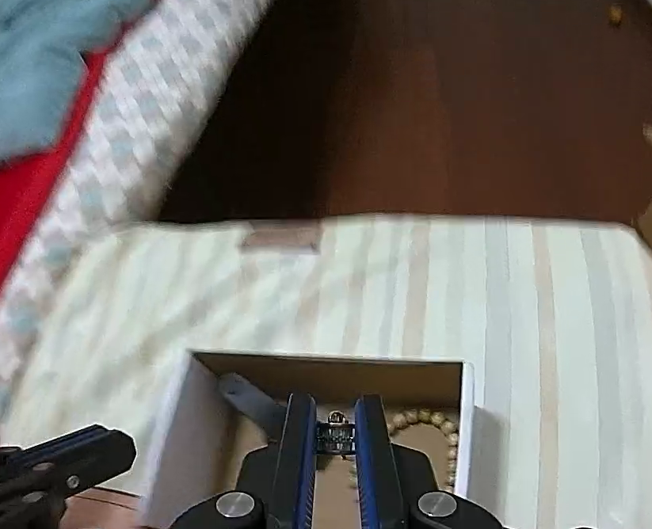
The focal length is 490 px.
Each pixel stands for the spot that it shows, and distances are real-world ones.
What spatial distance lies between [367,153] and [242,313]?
820mm

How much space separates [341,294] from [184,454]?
0.165 meters

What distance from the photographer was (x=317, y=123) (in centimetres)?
125.0

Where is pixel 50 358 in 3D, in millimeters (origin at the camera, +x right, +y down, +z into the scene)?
(-272, 90, 420)

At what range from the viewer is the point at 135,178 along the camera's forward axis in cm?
58.1

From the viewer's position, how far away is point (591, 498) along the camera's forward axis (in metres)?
0.236

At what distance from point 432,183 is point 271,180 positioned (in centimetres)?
38.8

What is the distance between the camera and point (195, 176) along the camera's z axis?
1255 mm

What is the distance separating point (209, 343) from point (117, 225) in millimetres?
257

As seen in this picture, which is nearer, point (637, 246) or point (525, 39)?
point (637, 246)

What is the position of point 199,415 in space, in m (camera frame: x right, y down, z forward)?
(-0.083, 0.098, 0.300)

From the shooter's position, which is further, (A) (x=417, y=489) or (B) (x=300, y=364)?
(B) (x=300, y=364)

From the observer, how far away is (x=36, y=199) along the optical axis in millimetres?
532

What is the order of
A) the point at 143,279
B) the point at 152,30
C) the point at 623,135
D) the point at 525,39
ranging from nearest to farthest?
the point at 143,279 → the point at 152,30 → the point at 623,135 → the point at 525,39

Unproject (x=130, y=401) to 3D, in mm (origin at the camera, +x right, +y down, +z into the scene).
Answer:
(-160, 111, 364)

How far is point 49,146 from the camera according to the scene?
1.921 feet

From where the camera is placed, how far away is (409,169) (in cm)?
106.4

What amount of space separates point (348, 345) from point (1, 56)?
35.59 inches

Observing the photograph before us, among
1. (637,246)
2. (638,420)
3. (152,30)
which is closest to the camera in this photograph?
(638,420)

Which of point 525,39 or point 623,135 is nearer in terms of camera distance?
point 623,135

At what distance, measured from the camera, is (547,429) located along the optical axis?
269 mm

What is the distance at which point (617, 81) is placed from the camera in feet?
3.479

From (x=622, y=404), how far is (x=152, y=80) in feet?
2.348
